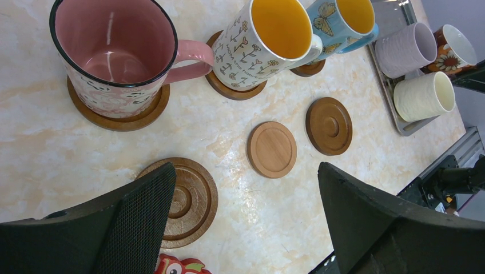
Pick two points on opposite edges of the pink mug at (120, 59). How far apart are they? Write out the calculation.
Actual size ≈ 12.1 cm
Opposite edges: (63, 59), (213, 59)
Size in the image = 213 - 63 = 150 px
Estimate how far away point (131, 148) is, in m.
0.296
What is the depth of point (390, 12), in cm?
63.0
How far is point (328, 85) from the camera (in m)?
0.479
